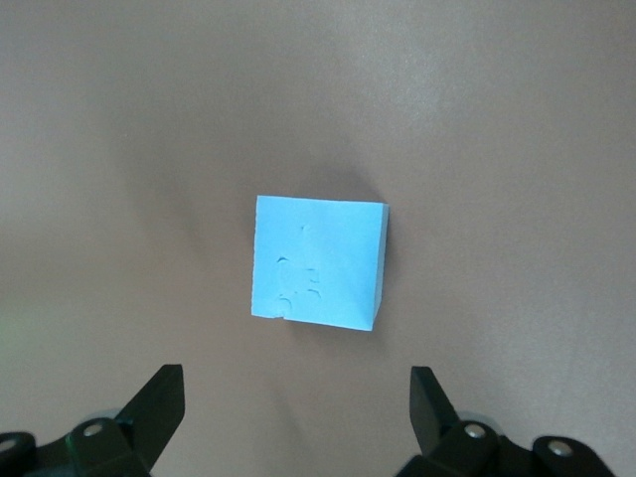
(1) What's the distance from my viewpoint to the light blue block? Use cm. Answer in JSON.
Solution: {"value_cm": 17.9}
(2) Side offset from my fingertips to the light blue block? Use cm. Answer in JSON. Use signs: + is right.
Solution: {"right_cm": 1.0}
